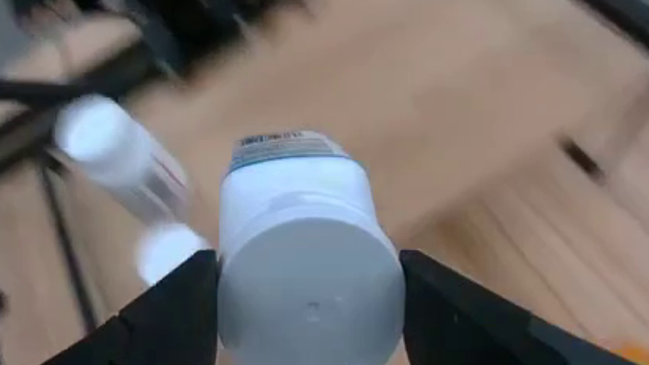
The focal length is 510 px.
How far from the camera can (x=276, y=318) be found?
9.9cm

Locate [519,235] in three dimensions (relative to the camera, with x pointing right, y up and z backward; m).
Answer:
(0.170, -0.047, -0.474)

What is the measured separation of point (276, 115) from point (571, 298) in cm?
28.5

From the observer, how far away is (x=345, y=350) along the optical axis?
0.338 feet

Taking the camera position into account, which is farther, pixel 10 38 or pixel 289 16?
pixel 10 38

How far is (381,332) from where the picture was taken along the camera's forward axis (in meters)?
0.10

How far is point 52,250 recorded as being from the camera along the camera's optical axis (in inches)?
21.63

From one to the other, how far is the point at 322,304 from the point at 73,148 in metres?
0.26

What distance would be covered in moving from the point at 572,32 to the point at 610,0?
0.21 m

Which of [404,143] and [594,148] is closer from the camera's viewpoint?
[404,143]

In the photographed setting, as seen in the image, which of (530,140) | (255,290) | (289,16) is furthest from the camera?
(289,16)

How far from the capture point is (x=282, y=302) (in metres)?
0.10

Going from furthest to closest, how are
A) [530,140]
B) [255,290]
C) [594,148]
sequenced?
[594,148] > [530,140] > [255,290]

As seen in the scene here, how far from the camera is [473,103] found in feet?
1.22

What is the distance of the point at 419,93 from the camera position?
1.252ft

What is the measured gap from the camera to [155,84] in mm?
623

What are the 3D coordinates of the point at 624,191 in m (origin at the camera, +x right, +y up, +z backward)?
(0.259, -0.008, -0.476)

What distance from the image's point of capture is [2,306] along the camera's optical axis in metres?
0.53

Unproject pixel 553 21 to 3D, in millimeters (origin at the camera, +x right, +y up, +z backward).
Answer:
(164, 117, -389)

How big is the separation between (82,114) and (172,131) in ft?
0.33

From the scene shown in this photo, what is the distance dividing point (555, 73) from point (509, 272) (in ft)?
0.58

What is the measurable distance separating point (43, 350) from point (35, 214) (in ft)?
0.54
